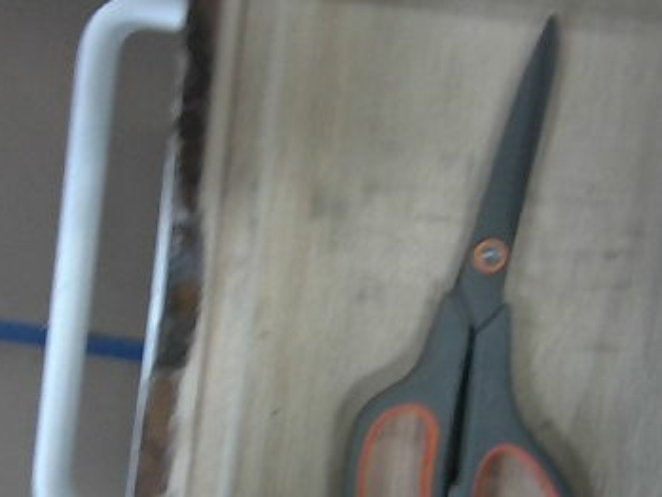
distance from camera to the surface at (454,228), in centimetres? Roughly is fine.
29 centimetres
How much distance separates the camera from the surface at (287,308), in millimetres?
295 millimetres
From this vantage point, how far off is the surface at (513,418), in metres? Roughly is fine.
0.28 metres
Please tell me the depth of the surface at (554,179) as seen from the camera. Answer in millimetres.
292 millimetres
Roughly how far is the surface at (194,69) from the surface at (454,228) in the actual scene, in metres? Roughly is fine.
0.11 metres
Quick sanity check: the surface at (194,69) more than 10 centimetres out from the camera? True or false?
true
